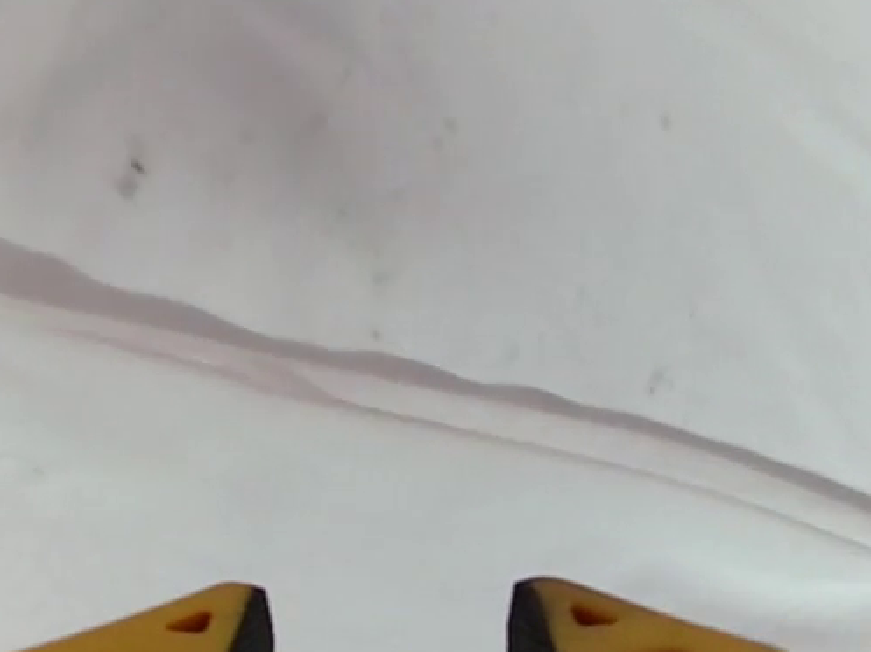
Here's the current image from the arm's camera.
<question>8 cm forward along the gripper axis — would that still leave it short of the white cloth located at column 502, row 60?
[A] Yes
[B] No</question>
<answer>[A] Yes</answer>
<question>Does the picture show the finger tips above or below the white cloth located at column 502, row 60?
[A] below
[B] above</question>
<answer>[A] below</answer>
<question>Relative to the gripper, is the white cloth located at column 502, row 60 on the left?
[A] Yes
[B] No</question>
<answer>[B] No</answer>
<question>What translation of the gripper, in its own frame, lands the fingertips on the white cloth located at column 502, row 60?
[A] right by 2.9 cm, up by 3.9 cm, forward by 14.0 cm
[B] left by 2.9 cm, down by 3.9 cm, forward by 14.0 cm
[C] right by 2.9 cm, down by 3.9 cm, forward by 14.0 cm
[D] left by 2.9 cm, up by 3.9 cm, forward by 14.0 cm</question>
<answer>[A] right by 2.9 cm, up by 3.9 cm, forward by 14.0 cm</answer>
